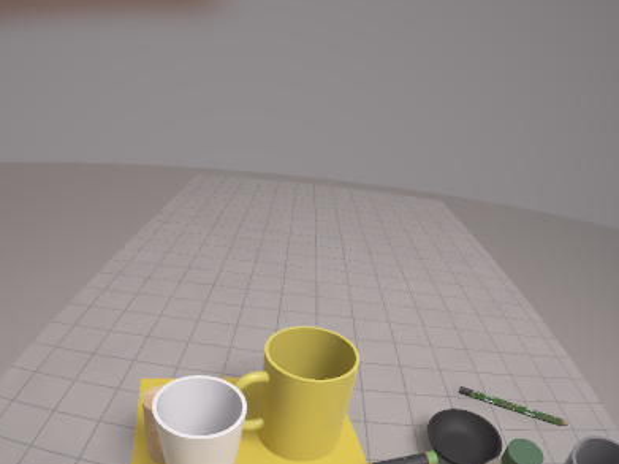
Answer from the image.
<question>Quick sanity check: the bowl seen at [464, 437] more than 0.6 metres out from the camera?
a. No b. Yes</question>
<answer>a</answer>
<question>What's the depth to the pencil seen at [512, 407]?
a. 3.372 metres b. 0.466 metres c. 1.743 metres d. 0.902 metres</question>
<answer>b</answer>
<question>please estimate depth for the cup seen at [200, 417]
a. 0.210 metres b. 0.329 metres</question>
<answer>b</answer>
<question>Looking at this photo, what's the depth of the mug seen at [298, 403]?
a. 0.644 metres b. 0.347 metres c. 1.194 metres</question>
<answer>b</answer>
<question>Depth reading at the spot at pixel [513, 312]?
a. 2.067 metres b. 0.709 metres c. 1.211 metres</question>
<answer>b</answer>
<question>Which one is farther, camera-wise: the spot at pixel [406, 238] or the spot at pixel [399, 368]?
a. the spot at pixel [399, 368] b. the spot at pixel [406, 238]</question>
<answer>b</answer>
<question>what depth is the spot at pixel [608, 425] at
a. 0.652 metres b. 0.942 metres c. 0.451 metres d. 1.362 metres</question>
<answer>c</answer>
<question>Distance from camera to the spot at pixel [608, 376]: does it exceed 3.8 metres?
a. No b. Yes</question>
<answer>a</answer>
